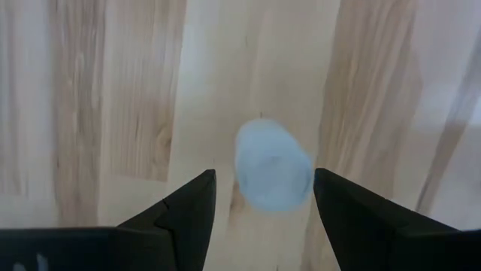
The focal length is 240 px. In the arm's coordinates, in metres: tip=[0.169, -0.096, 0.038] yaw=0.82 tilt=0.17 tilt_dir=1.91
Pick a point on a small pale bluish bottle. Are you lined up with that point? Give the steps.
Small pale bluish bottle: pixel (274, 172)
Going straight down, the gripper lands at: (265, 180)
Offset right in the picture ≈ 0.002 m
Offset up in the picture ≈ 0.007 m
Picture right, in the arm's axes = (cos(yaw), sin(yaw)) = (cos(0.82), sin(0.82)) = (0.682, 0.731)
Picture up, in the arm's axes = (-sin(yaw), cos(yaw)) = (-0.731, 0.682)
Move = offset right × picture right + offset up × picture up = 0.002 × (0.682, 0.731) + 0.007 × (-0.731, 0.682) = (-0.004, 0.006) m
Target = tip + move = (0.169, -0.096) + (-0.004, 0.006) = (0.165, -0.090) m
Distance to move = √((-0.004)² + 0.006²) = 0.007 m
Lined up (within 0.02 m)? 0.007 < 0.02, so yes
